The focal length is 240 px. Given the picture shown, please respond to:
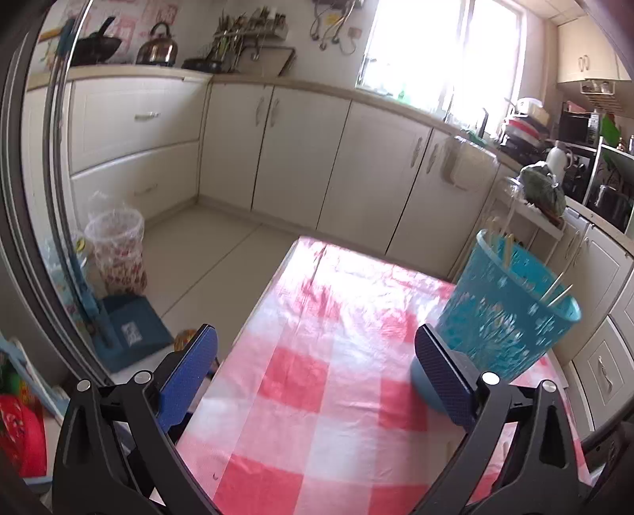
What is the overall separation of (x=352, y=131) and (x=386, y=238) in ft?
1.77

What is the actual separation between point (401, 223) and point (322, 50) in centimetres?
125.3

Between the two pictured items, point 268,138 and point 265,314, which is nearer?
point 265,314

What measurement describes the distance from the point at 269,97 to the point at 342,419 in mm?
1209

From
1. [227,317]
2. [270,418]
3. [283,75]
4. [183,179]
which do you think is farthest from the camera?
[283,75]

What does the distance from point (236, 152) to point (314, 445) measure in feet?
4.14

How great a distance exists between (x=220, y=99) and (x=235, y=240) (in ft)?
2.48

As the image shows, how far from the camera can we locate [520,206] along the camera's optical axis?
2.219ft

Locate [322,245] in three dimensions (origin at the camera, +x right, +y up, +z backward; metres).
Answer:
(0.011, 0.020, -0.396)

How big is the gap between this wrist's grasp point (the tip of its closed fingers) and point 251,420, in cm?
10.8

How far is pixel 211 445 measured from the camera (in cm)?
12.5

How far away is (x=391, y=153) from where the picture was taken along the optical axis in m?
0.97

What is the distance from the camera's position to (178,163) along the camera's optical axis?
3.409 feet

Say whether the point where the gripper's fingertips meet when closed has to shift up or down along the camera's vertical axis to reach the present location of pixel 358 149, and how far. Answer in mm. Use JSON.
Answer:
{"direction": "up", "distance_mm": 515}

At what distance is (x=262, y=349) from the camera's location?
0.21 m

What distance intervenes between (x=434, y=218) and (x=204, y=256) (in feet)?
3.51

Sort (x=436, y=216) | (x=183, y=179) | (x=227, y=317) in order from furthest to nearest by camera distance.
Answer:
(x=183, y=179) > (x=436, y=216) > (x=227, y=317)

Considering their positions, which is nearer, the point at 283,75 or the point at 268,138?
the point at 268,138

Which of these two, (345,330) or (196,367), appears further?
(345,330)

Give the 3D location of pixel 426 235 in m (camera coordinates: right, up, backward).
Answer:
(0.541, 0.109, -1.100)

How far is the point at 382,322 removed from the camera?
29.0cm

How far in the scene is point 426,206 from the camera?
103.5cm

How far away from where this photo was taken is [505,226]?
751 mm

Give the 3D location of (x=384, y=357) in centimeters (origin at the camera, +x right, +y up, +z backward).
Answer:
(7.5, -11.0, -24.4)

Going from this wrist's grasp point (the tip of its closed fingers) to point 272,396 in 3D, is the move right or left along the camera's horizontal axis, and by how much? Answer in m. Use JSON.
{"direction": "left", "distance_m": 0.036}

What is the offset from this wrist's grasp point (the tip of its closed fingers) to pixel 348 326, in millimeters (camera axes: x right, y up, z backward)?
(38, -45, -140)

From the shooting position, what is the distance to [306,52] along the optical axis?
1.20m
